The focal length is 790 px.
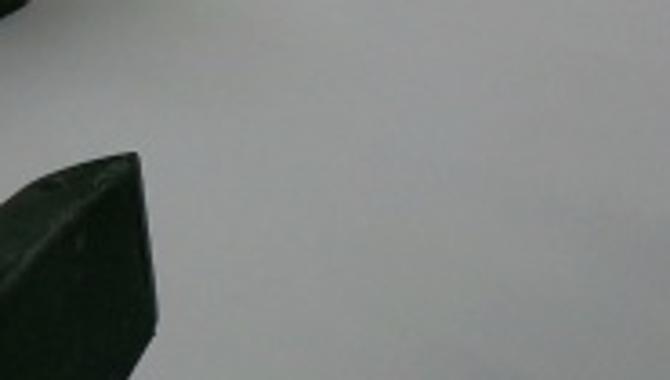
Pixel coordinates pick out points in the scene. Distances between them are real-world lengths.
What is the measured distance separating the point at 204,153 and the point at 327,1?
10.2cm

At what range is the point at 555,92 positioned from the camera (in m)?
0.285

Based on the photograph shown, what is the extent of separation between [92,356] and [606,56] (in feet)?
0.848

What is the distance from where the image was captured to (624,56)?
29.2 cm

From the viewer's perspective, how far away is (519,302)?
0.226 meters

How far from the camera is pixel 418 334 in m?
0.225

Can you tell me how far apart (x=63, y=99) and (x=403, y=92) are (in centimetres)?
14.1

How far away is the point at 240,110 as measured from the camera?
312 millimetres

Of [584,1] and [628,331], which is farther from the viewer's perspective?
[584,1]

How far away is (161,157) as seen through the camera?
0.301 meters

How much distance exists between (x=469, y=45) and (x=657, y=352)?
15.3cm

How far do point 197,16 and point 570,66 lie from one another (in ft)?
0.563

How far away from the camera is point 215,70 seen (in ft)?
1.091

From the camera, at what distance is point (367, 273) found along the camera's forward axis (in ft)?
0.803

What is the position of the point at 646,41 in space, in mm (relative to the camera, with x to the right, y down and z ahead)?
(124, -59, 296)

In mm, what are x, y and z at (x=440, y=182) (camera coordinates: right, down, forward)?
(36, -3, 264)

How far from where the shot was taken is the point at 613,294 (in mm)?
221

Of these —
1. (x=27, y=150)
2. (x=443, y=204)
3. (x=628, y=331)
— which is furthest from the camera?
(x=27, y=150)

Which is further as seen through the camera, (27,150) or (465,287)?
(27,150)

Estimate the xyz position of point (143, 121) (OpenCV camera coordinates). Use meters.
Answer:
(-0.073, -0.027, 0.317)

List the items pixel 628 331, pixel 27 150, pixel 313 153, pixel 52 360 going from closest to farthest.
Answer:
1. pixel 52 360
2. pixel 628 331
3. pixel 313 153
4. pixel 27 150

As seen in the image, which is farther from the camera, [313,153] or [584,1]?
[584,1]
